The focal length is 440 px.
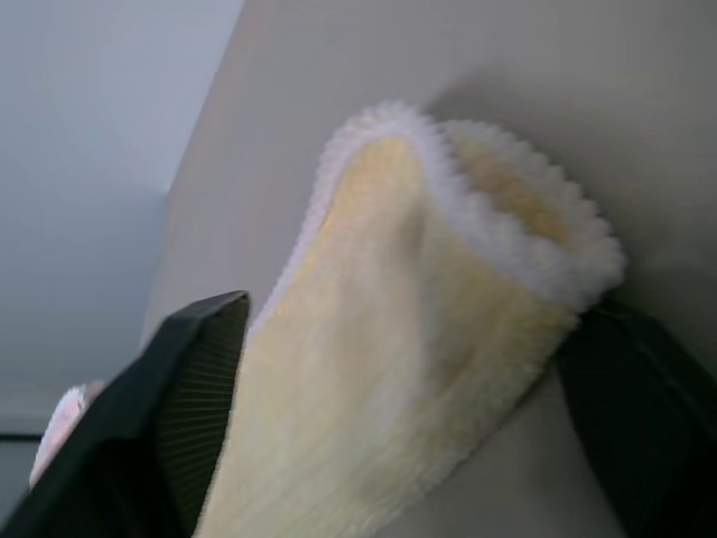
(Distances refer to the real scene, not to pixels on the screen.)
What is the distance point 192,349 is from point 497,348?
55 millimetres

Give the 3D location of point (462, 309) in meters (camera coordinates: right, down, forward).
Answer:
(0.022, 0.008, 0.090)

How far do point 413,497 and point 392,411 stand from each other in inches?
0.81

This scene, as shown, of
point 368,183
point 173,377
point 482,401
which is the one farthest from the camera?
point 368,183

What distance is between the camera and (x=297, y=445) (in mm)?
151

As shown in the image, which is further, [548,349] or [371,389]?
[371,389]

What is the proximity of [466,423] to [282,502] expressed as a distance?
3.42 inches

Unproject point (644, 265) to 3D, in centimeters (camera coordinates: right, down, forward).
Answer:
(5.3, -0.1, 8.0)

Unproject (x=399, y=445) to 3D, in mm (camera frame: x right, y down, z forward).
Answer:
(11, 43, 106)

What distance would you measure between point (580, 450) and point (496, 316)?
1.13 inches

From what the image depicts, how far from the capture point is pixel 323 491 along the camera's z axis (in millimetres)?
134

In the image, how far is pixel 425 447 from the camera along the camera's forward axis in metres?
0.10

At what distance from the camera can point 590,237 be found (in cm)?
7.9

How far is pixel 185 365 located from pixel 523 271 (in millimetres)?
58

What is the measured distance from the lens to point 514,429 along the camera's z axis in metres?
0.09

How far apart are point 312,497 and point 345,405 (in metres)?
0.04

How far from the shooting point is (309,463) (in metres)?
0.14

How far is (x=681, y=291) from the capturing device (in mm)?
75

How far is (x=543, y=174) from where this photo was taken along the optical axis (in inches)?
3.46

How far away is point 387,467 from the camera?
0.11 metres

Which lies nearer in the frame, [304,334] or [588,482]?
[588,482]

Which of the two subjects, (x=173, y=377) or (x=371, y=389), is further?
(x=371, y=389)

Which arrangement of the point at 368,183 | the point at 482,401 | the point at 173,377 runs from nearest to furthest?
1. the point at 173,377
2. the point at 482,401
3. the point at 368,183
